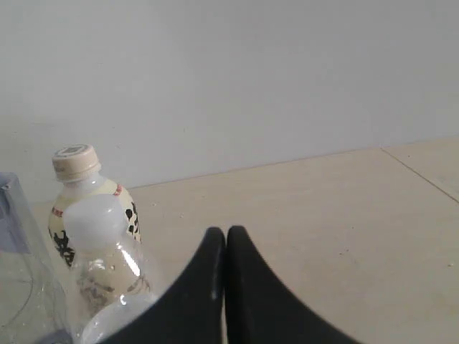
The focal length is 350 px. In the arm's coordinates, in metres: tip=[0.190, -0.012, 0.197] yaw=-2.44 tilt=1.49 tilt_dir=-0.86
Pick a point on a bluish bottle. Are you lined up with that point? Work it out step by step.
Bluish bottle: pixel (14, 237)
Going straight down, the gripper lands: below the image
Gap right in the image ≈ -0.168 m
Gap up in the image ≈ 0.121 m
Image right, in the arm's axes = (cos(yaw), sin(yaw)) = (cos(-2.44), sin(-2.44)) = (-0.764, -0.645)
Image up, in the arm's axes = (-sin(yaw), cos(yaw)) = (0.645, -0.764)
Move = gap right * image right + gap up * image up = -0.168 * (-0.764, -0.645) + 0.121 * (0.645, -0.764) = (0.206, 0.016) m
Target = tip + move = (0.190, -0.012) + (0.206, 0.016) = (0.396, 0.004) m
Length of the move = sqrt(0.206^2 + 0.016^2) = 0.207 m
Lined up (within 0.02 m)? 0.207 >= 0.02, so no
